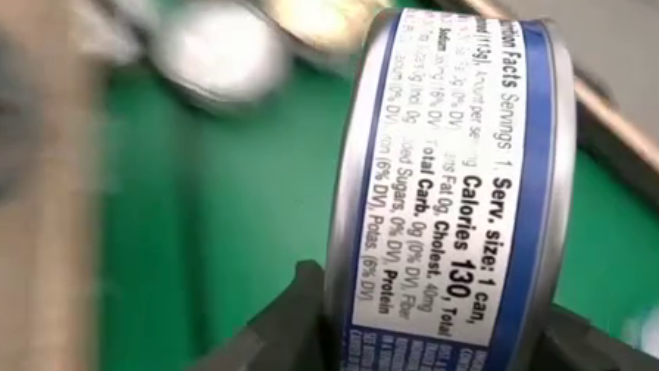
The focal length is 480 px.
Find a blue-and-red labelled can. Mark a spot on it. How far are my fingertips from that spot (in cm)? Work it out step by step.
Where the fingertips would meet: pixel (400, 286), depth ≈ 10.9 cm
Blue-and-red labelled can: pixel (453, 196), depth ≈ 7.1 cm
Forward = object depth − fingertip depth = 7.1 − 10.9 = -3.8 cm
Right of the fingertips ≈ 0.4 cm
Down from the fingertips ≈ -2.0 cm
Straight-line distance = √(forward² + right² + down²) = √((-3.8)² + 0.4² + (-2.0)²) = 4.3 cm
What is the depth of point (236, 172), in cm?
35.6
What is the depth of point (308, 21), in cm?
35.1
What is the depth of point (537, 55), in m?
0.079
